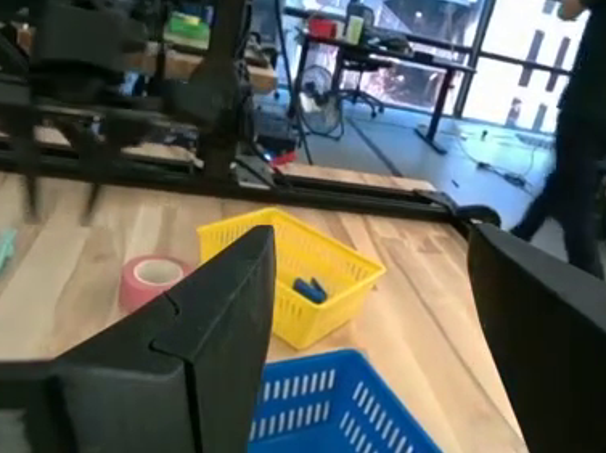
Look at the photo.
Operator: If the gripper moved left, as seen from its wrist camera, would that carry it toward the pink tape roll?
Robot: yes
Operator: Would cropping away the left half of the photo leave the pink tape roll in it?
Robot: no
